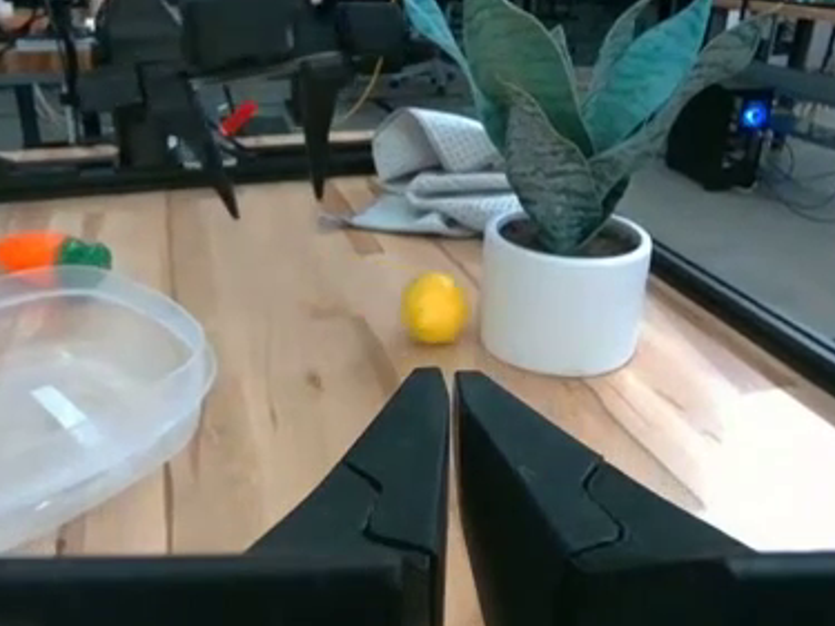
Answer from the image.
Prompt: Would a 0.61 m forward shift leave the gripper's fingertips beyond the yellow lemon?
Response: yes

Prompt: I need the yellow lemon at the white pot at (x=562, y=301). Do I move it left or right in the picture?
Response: right

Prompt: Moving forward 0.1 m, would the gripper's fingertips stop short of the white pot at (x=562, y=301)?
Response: yes

